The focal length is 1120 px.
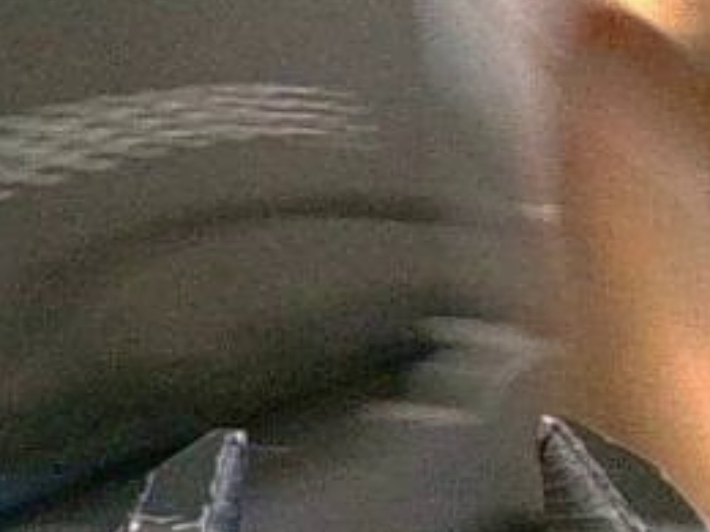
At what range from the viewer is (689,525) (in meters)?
0.088

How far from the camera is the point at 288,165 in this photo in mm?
510

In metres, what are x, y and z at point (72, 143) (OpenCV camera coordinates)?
(-0.117, -0.051, 0.454)

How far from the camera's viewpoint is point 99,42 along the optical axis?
1.491 feet

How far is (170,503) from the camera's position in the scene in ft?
0.297

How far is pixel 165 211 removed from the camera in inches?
18.97

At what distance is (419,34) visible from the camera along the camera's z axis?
52.4 cm

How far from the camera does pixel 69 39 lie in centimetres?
44.8

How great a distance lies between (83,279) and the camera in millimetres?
464

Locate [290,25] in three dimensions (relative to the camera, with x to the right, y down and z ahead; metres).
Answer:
(-0.029, -0.106, 0.499)

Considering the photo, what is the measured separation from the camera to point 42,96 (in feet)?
1.456

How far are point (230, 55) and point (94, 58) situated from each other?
2.47 inches

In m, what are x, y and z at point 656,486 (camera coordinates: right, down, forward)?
(0.025, 0.019, 0.096)
